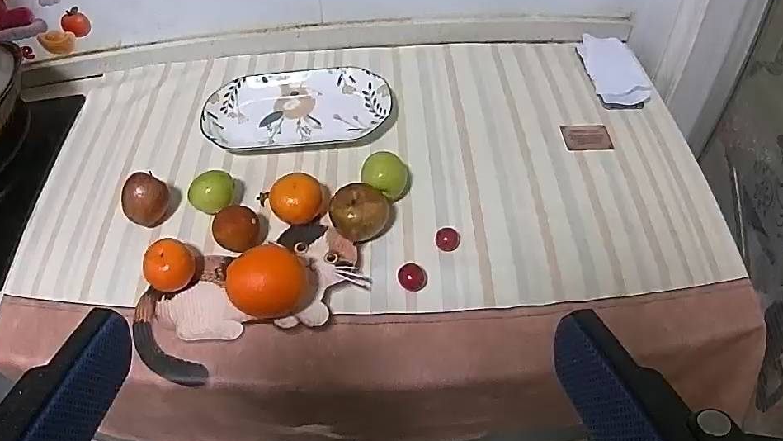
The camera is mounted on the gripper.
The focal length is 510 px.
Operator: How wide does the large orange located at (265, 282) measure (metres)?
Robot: about 0.084 metres
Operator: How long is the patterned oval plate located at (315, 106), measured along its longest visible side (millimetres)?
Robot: about 279 millimetres
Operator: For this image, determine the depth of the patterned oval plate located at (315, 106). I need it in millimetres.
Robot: about 743 millimetres
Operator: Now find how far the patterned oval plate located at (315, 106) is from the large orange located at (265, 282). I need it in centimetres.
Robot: about 32.1 centimetres
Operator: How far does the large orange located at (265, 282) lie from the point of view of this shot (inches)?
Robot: about 19.5 inches
